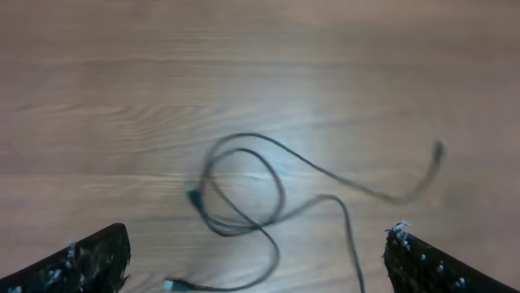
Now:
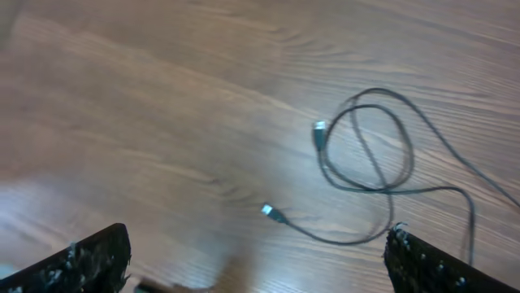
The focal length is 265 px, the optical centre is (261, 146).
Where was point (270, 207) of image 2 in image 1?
[171, 282]
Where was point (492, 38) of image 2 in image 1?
[312, 61]
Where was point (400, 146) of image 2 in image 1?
[268, 177]
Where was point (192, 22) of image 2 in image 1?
[31, 126]
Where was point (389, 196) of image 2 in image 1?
[275, 225]
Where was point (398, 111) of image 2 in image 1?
[258, 147]
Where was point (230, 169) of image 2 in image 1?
hidden
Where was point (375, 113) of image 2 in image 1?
[239, 156]
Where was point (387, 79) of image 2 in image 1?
[238, 122]
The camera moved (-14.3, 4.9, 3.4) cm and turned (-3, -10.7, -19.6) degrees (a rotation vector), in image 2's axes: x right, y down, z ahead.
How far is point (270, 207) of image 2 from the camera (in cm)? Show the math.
In image 1: (171, 282)
Lens distortion: small
Without the rotation = (171, 282) rotated by (3, 10.7, 19.6) degrees = (190, 231)
Parallax in x = 190 - 270 = -80 px
Pixels from centre = 190 - 261 = -71 px
Depth = (focal length · move right - pixels from centre · move ahead) / parallax = (265 · (-14.3) - (-71) · 3.4) / (-80) = (-3789.5 - (-241.4)) / (-80) = -3548.1 / (-80) = 44.4 cm
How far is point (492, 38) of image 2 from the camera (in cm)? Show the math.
In image 1: (312, 61)
Lens distortion: small
Without the rotation = (312, 61) rotated by (3, 10.7, 19.6) degrees = (397, 72)
Parallax in x = 397 - 492 = -95 px
Pixels from centre = 397 - 261 = 136 px
Depth = (focal length · move right - pixels from centre · move ahead) / parallax = (265 · (-14.3) - 136 · 3.4) / (-95) = (-3789.5 - 462.4) / (-95) = -4251.9 / (-95) = 44.8 cm
